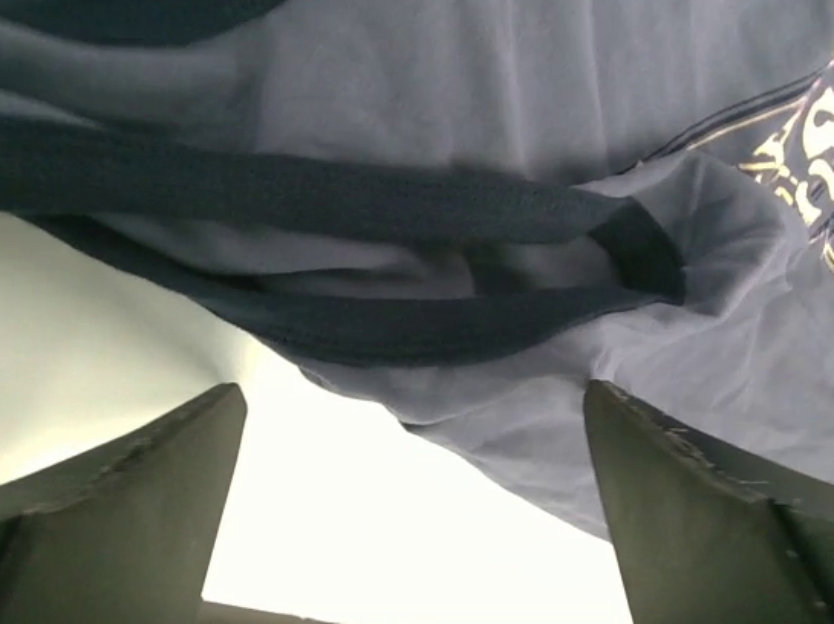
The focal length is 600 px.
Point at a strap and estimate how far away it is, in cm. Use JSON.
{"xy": [43, 172], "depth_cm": 10.7}
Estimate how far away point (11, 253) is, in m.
0.12
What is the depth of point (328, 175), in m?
0.13
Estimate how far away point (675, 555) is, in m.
0.10
